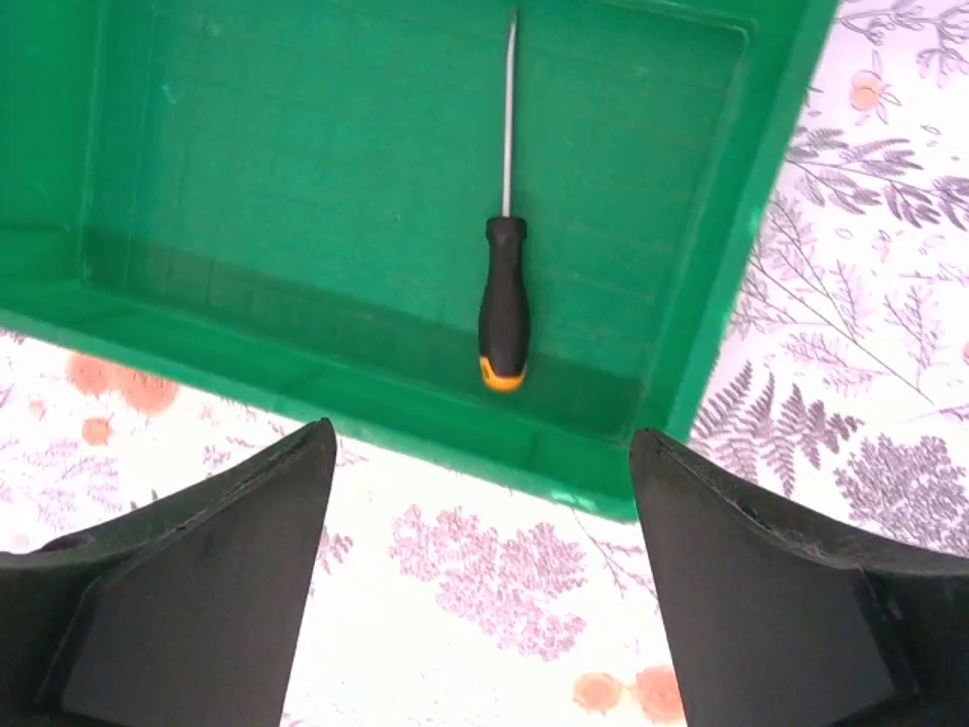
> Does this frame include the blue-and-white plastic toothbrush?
No
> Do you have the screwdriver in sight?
Yes
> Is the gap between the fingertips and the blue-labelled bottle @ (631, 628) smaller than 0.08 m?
I can't spot any blue-labelled bottle.
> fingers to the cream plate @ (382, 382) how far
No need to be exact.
I can't tell, because I don't see any cream plate.
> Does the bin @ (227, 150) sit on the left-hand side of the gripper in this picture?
Yes
